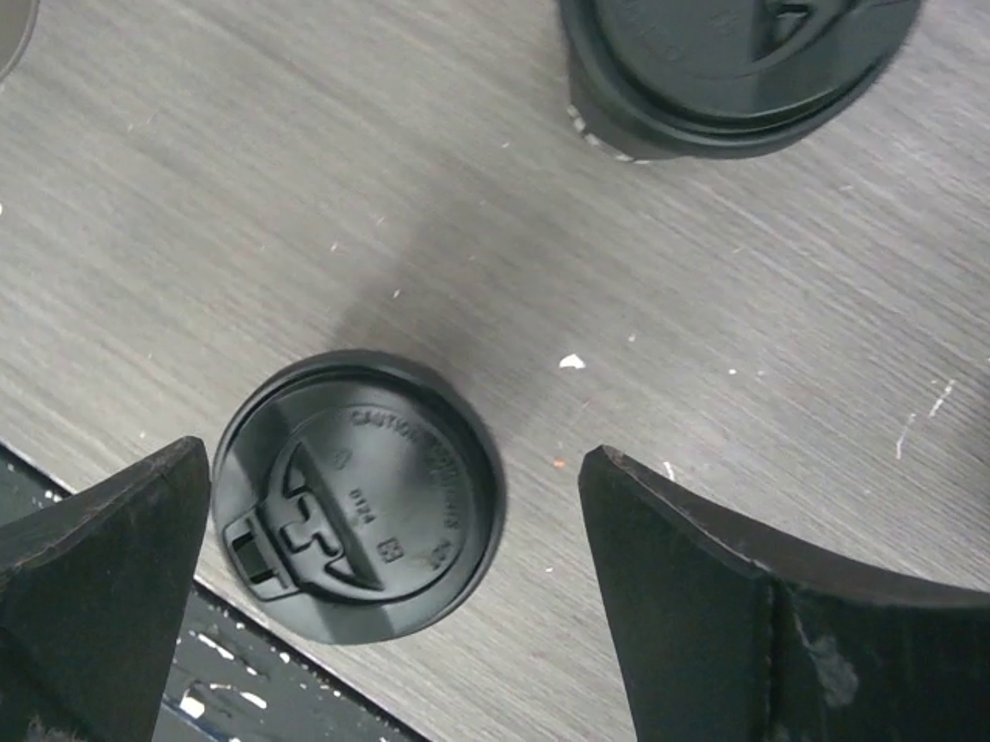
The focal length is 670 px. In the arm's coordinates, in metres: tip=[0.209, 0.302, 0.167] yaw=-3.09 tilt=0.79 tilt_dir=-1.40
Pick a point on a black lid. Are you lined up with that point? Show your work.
Black lid: at (358, 464)
Spot straight below the gripper: (411, 430)
Gap right in the image ~ -0.016 m
Gap up in the image ~ -0.010 m
Image right, in the arm's axes = (cos(yaw), sin(yaw)) = (cos(-3.09), sin(-3.09)) = (-0.999, -0.052)
Image up, in the arm's axes = (-sin(yaw), cos(yaw)) = (0.052, -0.999)
Move = gap right * image right + gap up * image up = -0.016 * (-0.999, -0.052) + (-0.010) * (0.052, -0.999) = (0.015, 0.011) m
New position = tip + move = (0.209, 0.302) + (0.015, 0.011) = (0.224, 0.313) m
Distance to move = sqrt(0.015**2 + 0.011**2) = 0.019 m
Lined up (within 0.02 m)? 0.019 < 0.02, so yes
